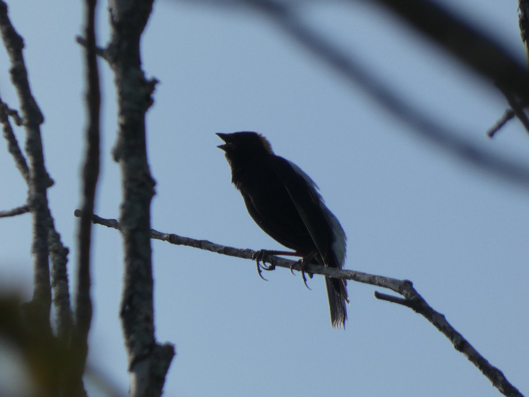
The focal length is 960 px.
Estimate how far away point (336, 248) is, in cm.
72.4
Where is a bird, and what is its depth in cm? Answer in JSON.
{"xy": [288, 209], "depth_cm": 70.8}
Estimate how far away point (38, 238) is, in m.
0.433
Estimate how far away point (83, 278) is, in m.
0.339
